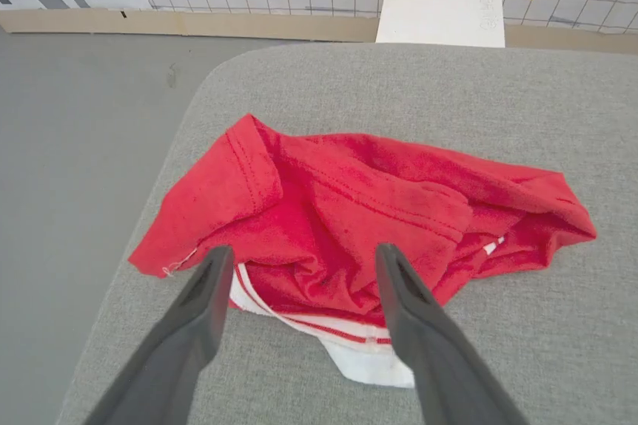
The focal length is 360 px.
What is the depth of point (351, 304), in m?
0.179
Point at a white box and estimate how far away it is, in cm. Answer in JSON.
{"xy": [440, 14], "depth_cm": 66.0}
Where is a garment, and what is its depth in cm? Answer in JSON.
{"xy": [352, 213], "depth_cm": 18.2}
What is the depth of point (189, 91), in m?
0.883
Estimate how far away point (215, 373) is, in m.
0.214
